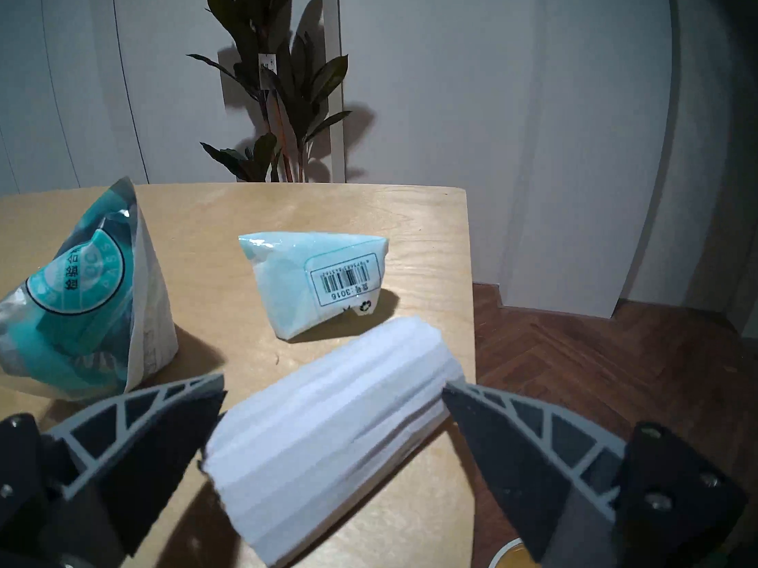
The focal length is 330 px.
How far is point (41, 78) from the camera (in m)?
1.502
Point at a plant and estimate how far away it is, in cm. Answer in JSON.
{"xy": [247, 166], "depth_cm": 123.2}
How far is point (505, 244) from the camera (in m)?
1.524
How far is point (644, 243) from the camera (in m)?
1.298
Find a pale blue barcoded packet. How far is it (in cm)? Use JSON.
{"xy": [311, 274], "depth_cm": 17.8}
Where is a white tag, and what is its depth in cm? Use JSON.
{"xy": [266, 60], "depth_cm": 112.0}
